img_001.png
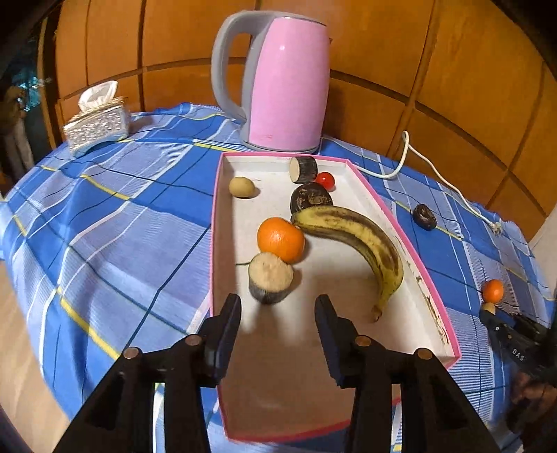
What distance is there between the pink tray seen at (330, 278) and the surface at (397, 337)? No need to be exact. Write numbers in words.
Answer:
eight centimetres
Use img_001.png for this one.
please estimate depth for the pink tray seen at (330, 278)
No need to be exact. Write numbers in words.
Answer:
eighteen centimetres
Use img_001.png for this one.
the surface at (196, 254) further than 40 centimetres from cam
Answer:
no
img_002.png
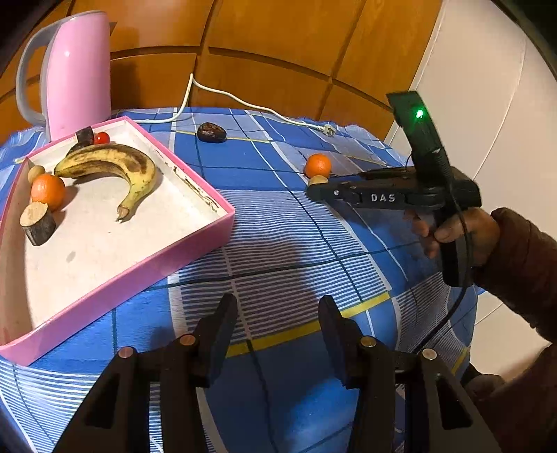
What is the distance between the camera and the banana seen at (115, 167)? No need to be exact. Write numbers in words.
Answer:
fifteen centimetres
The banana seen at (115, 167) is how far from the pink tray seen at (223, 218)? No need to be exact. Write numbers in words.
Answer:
fourteen centimetres
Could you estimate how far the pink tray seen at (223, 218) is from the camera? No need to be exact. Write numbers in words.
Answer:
thirteen centimetres
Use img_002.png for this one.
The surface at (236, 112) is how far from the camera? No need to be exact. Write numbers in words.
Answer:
forty-three centimetres
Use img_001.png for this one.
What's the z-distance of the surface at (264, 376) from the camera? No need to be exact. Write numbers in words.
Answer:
twelve centimetres
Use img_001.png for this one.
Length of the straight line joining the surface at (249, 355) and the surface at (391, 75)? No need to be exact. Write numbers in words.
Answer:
fifty-four centimetres
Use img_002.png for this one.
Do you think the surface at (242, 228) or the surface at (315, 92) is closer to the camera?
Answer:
the surface at (242, 228)
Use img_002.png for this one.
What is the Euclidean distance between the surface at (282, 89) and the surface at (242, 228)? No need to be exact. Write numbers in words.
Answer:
fifty-two centimetres
